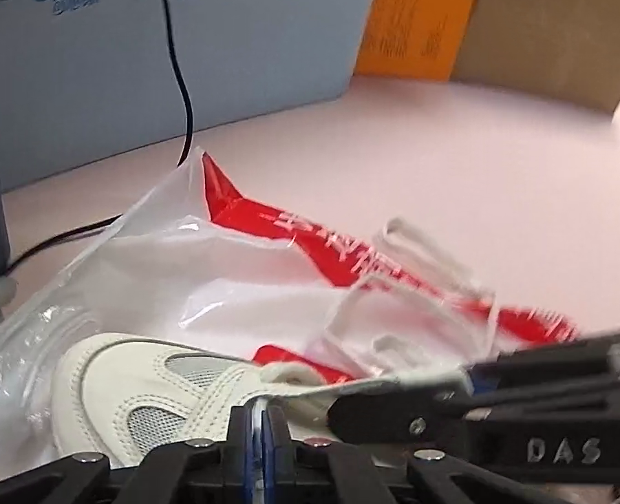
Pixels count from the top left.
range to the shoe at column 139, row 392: 0.18 m
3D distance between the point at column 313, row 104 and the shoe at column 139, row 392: 0.39 m
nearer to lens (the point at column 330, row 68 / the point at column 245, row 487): The point at column 245, row 487
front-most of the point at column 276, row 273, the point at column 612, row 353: The point at column 612, row 353
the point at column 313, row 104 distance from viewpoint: 0.51 m
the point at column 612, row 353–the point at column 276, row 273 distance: 0.19 m
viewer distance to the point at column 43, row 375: 0.19 m
